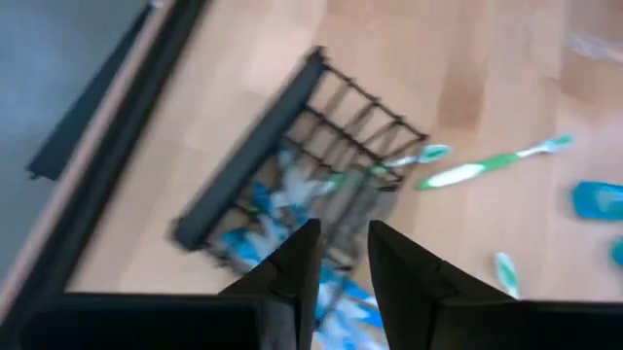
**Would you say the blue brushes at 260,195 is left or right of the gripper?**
Left.

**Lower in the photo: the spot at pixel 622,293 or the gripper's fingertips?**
The spot at pixel 622,293 is lower in the photo.

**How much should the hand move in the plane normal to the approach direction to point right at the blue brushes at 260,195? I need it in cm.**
Shift 5.5 centimeters to the left and 4.6 centimeters down.

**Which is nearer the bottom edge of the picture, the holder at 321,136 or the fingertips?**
The fingertips are nearer the bottom of the picture than the holder at 321,136.

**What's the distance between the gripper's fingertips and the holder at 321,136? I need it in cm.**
18.0 centimeters from the fingertips.

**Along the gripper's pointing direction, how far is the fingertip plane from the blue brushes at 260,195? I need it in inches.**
Roughly 5.5 inches.

